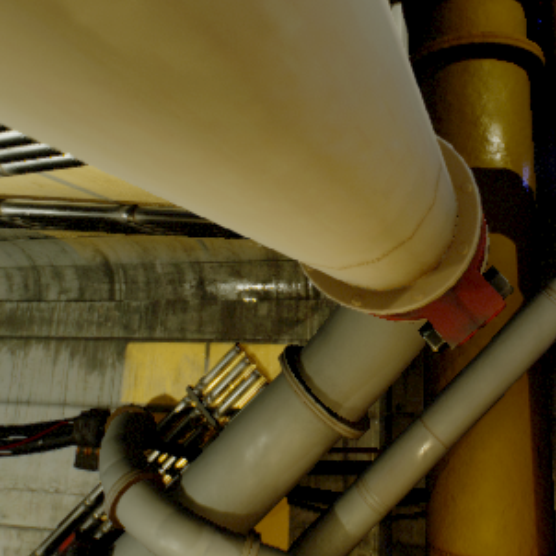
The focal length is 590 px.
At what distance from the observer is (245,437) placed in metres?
3.33

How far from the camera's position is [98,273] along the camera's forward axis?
465 cm

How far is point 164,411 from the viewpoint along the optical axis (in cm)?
436

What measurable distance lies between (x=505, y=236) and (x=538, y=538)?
1.66 m

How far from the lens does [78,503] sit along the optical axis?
4518 millimetres

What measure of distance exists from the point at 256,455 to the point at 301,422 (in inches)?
11.5

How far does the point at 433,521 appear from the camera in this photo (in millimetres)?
3485

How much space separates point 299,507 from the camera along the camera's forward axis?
3.91 meters

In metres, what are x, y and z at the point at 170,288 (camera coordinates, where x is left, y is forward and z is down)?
(0.75, 4.46, 0.04)

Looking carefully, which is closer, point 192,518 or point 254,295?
point 192,518

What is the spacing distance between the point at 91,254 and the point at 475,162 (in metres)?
2.85

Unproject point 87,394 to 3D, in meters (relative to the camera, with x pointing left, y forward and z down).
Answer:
(1.34, 4.62, 0.81)

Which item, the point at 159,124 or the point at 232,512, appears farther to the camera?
the point at 232,512

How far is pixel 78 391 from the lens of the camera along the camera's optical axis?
4649 millimetres

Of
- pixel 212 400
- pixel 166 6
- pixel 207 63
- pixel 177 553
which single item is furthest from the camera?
pixel 212 400

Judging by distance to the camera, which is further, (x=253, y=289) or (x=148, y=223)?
(x=253, y=289)

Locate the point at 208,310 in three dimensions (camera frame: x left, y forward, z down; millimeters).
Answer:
(462, 4341, 201)

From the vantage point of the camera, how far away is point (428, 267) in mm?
1775

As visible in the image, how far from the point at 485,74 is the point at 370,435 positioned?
7.91 feet

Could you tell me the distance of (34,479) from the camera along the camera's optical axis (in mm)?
4681

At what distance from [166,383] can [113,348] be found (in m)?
0.52

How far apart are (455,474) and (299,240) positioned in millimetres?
2698

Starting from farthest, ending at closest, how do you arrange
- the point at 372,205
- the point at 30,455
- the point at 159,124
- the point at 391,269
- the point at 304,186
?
the point at 30,455 → the point at 391,269 → the point at 372,205 → the point at 304,186 → the point at 159,124
